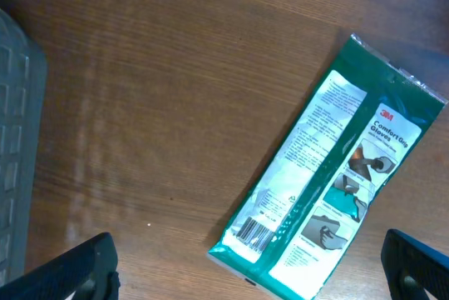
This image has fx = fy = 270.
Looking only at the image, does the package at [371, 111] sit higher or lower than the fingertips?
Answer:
higher
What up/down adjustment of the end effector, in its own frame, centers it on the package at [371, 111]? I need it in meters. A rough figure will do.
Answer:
down 0.03 meters
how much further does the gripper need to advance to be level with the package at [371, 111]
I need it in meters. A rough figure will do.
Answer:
0.24 meters
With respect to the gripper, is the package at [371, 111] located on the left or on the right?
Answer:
right
